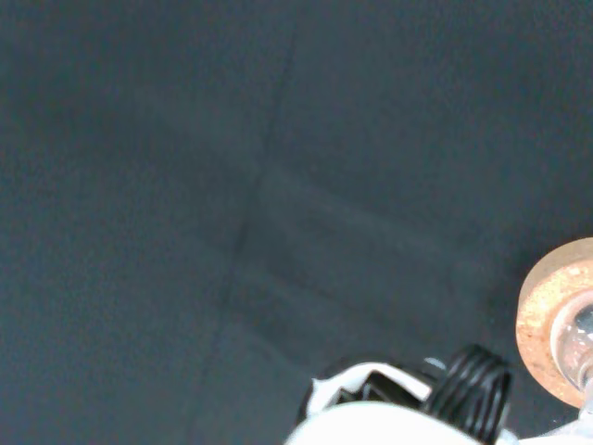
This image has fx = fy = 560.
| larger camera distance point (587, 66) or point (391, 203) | point (391, 203) |
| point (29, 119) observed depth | 38.9 cm |
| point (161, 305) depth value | 39.6 cm |
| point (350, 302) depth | 33.3 cm |
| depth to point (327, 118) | 30.2 cm |
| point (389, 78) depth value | 28.2 cm |
